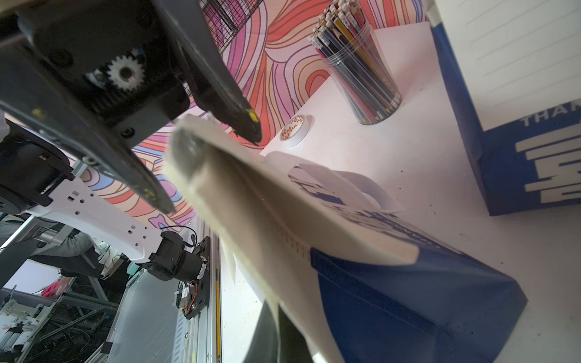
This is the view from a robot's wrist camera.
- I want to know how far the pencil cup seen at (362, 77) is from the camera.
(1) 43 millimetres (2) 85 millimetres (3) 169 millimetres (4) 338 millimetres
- (4) 338 millimetres
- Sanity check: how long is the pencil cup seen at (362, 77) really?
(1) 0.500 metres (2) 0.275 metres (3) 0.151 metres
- (3) 0.151 metres
